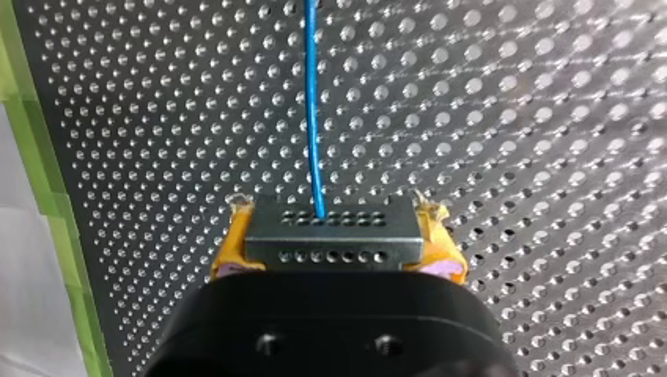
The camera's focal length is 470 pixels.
Depth estimate for the spot at pixel x=543, y=214, please.
308 mm

If I'm looking through this camera, how far away is the spot at pixel x=266, y=204?
124 mm

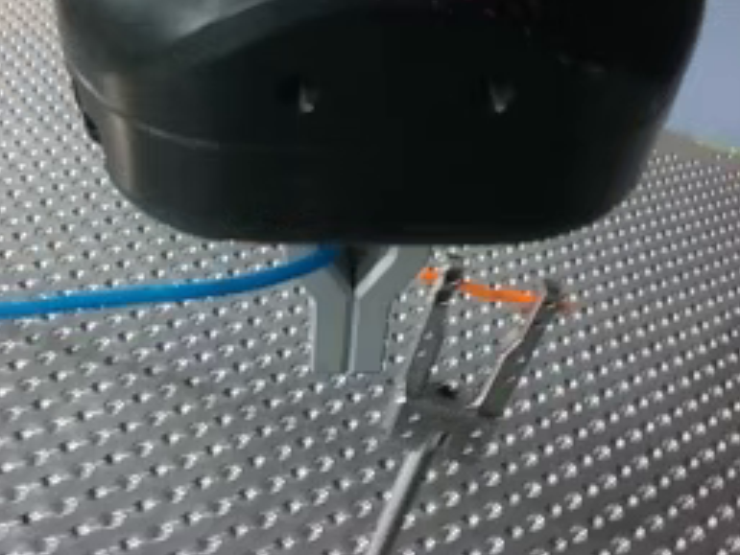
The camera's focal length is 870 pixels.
Depth estimate for the spot at pixel x=525, y=484, please.
429 mm

If I'm looking through this camera, how far away is the spot at pixel x=465, y=536?
389 mm

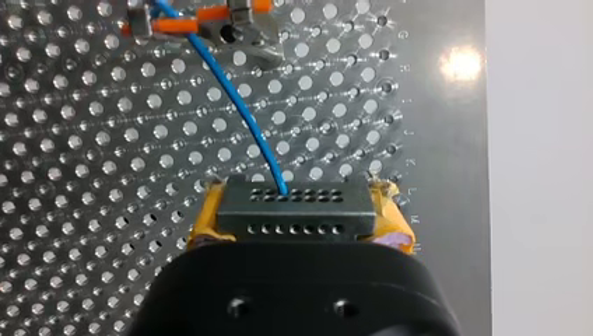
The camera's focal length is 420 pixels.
Depth estimate for the spot at pixel x=49, y=101, please.
288 mm

If I'm looking through this camera, how far away is the spot at pixel x=55, y=16?
276 mm

